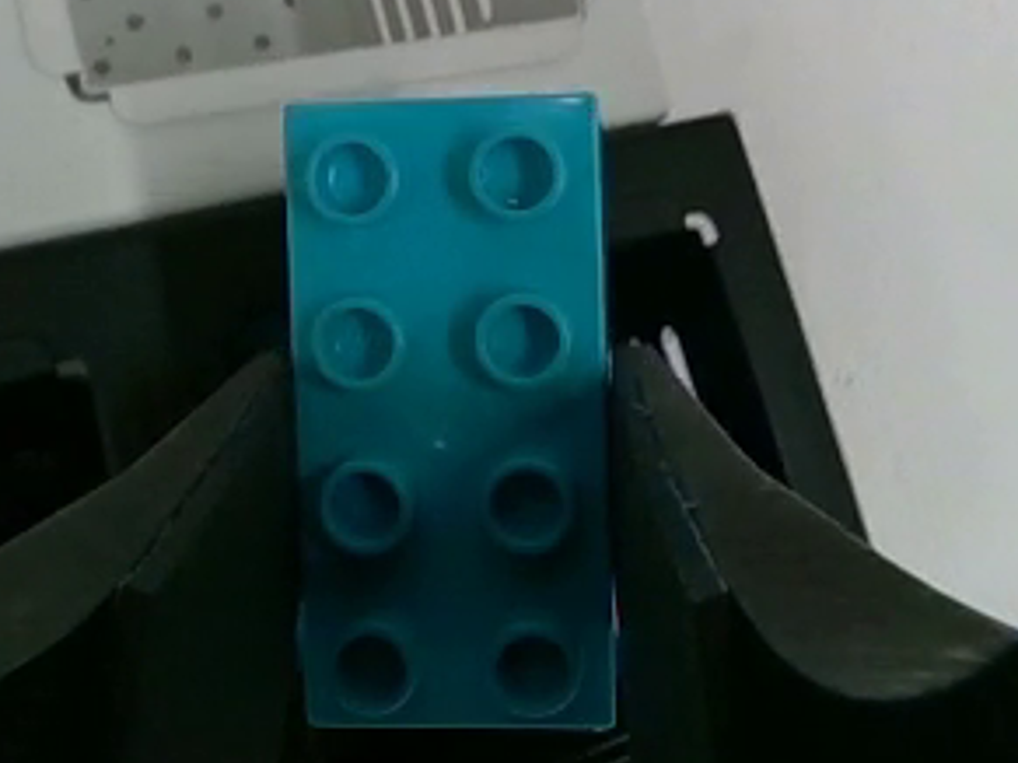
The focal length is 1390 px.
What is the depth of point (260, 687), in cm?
11.4
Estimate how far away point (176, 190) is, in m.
0.180
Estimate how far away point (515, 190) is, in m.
0.141
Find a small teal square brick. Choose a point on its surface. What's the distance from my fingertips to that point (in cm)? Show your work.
Where the fingertips would meet: at (462, 385), depth ≈ 14.9 cm
Small teal square brick: at (446, 222), depth ≈ 14.0 cm
Ahead = object depth - fingertip depth = 14.0 - 14.9 = -0.9 cm
Right of the fingertips ≈ -0.1 cm
Down from the fingertips ≈ -1.8 cm
Distance = √(ahead² + right² + down²) = √((-0.9)² + (-0.1)² + (-1.8)²) = 2.0 cm
